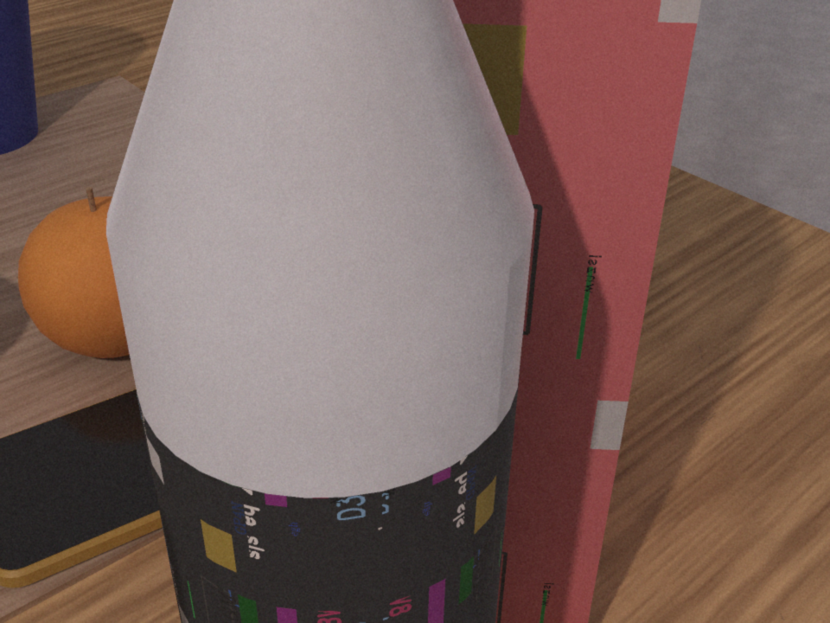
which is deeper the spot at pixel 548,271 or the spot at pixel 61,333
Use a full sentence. When the spot at pixel 548,271 and the spot at pixel 61,333 are compared by camera distance, the farther is the spot at pixel 61,333.
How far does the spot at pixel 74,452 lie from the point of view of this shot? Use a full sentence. The camera sees the spot at pixel 74,452 at a depth of 377 mm.
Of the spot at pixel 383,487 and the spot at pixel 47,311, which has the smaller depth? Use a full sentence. The nearer to the camera, of the spot at pixel 383,487 and the spot at pixel 47,311, is the spot at pixel 383,487.
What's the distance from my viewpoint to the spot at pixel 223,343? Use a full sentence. The camera's distance to the spot at pixel 223,343 comes out to 155 mm.
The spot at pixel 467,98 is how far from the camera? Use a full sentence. Looking through the camera, the spot at pixel 467,98 is about 157 mm away.
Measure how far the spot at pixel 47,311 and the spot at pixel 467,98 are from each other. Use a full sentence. The 3D distance between the spot at pixel 47,311 and the spot at pixel 467,98 comes to 291 mm.
